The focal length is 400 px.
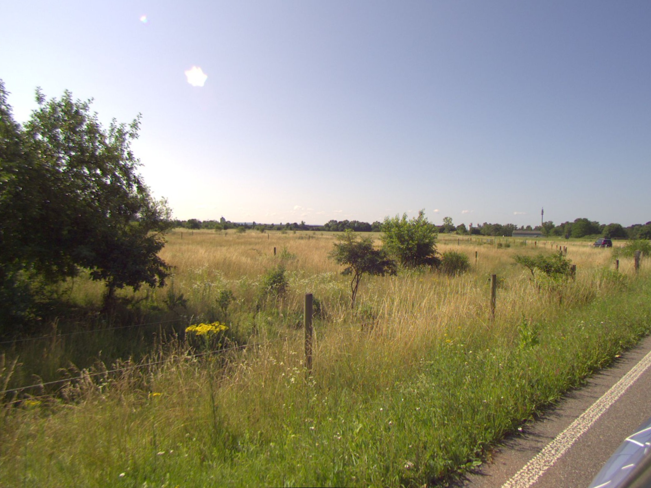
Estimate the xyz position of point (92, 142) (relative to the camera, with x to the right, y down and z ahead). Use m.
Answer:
(-5.61, -2.35, 9.56)

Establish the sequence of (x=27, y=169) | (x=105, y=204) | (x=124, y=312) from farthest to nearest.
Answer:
(x=124, y=312), (x=105, y=204), (x=27, y=169)

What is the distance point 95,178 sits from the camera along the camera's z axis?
38.0ft

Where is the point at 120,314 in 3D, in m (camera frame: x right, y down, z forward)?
(-5.50, 1.83, 10.71)

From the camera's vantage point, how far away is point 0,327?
313 inches

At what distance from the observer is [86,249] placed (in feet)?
27.4

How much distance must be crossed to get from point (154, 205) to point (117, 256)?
11.2 feet

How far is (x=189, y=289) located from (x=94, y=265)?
432 cm

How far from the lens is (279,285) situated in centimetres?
1306

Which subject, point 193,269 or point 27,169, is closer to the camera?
point 27,169

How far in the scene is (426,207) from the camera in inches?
957

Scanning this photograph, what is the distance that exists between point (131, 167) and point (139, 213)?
1.97 meters

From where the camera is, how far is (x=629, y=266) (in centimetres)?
1820

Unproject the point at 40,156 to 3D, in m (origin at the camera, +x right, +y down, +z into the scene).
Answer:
(-6.15, -1.81, 8.55)

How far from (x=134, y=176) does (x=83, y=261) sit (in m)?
2.82

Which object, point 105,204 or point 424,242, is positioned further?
point 424,242

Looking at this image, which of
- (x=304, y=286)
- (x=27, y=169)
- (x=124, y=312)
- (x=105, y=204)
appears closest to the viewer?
(x=27, y=169)

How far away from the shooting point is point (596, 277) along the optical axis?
14.3 meters

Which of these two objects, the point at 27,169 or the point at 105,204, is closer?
the point at 27,169

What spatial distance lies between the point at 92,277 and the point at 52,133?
335cm

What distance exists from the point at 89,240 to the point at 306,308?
586cm

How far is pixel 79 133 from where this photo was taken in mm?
9356

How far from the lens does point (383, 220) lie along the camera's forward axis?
24867 millimetres
